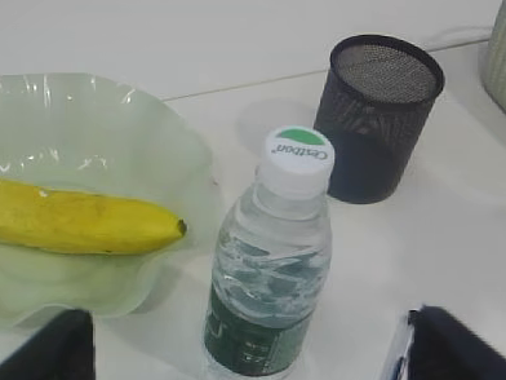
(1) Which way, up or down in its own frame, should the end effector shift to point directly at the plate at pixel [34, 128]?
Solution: down
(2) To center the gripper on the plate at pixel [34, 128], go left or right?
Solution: left
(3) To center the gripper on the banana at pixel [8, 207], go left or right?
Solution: left
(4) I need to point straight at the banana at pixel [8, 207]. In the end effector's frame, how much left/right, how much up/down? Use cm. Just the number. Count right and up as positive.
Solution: -15.3, -8.6
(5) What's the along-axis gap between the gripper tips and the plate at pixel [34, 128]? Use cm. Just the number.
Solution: 35.5
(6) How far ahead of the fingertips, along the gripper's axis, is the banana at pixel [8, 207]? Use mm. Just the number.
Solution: 273
